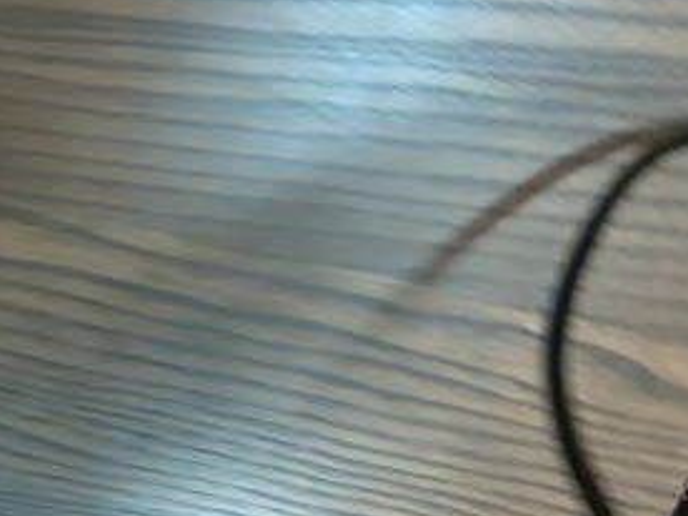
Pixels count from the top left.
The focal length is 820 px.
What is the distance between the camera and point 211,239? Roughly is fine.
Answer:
About 8 inches.
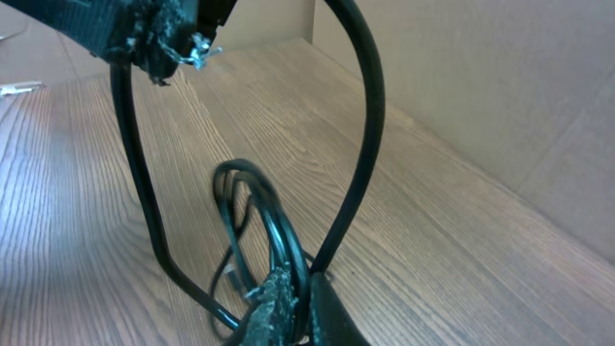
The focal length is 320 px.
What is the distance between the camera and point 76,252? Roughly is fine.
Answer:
About 16 inches.
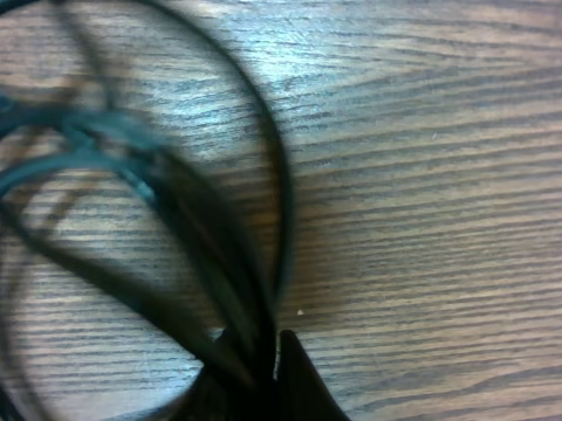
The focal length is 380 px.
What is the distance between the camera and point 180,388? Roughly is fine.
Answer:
About 5 inches.
